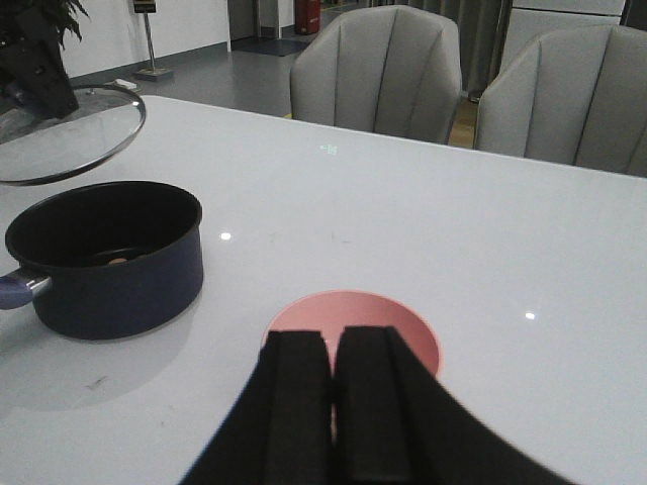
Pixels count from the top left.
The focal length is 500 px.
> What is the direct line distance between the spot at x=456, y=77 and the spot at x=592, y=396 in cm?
98.4 cm.
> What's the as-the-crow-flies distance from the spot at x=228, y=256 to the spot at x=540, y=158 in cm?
94.6 cm.
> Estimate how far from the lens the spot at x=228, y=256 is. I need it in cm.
57.9 cm.
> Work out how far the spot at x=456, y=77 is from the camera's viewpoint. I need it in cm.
124.0 cm.
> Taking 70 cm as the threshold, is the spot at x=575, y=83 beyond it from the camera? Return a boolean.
True
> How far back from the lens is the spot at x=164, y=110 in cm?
104.9 cm.
